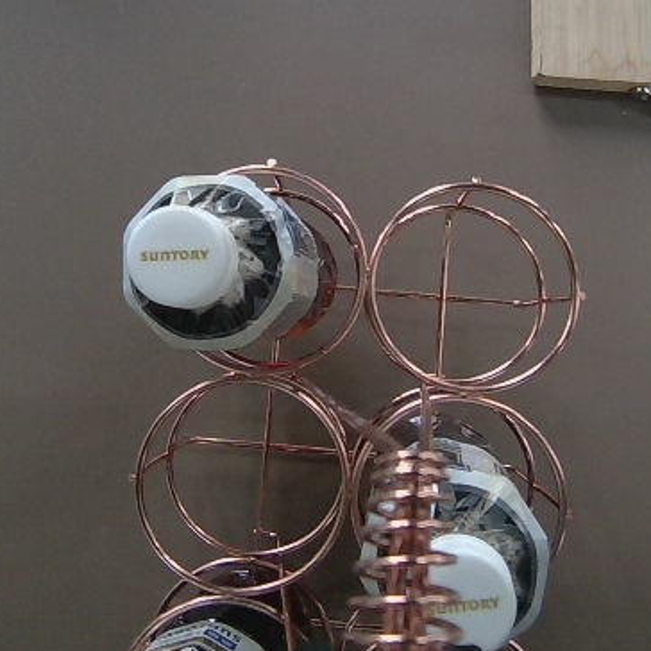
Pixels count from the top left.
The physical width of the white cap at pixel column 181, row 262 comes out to 4 cm.
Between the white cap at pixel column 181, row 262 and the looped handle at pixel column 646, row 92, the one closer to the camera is the white cap.
